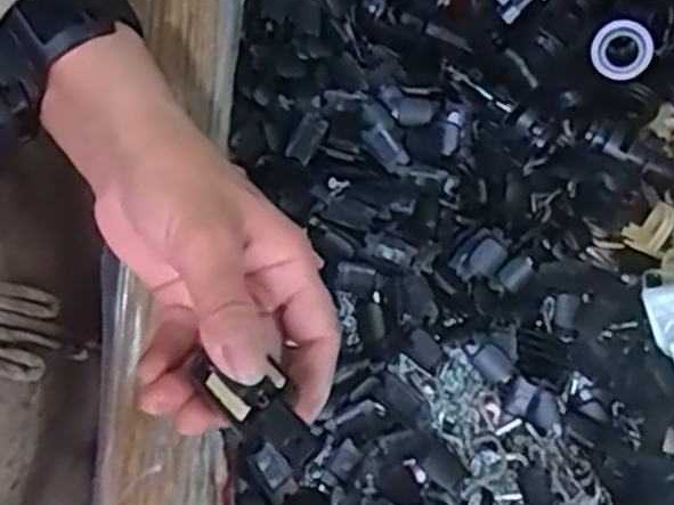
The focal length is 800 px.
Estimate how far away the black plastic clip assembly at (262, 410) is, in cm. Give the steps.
Edge pixels: (198, 351), (305, 465)
Actual span ~ 5.4 cm
Apparent span = sqrt((305 - 198)**2 + (465 - 351)**2) = 156 px
Distance from the camera = focal length * actual span / apparent span = 800 * 5.4 / 156 = 27.7 cm
